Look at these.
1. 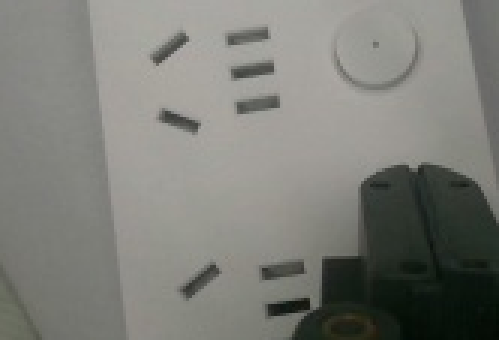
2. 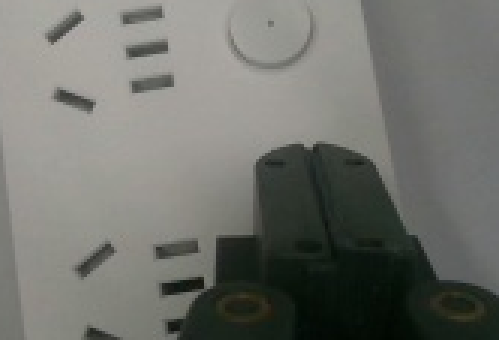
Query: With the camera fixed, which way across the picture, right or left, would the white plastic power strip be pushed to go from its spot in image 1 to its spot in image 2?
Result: left
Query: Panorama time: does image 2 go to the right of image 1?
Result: yes
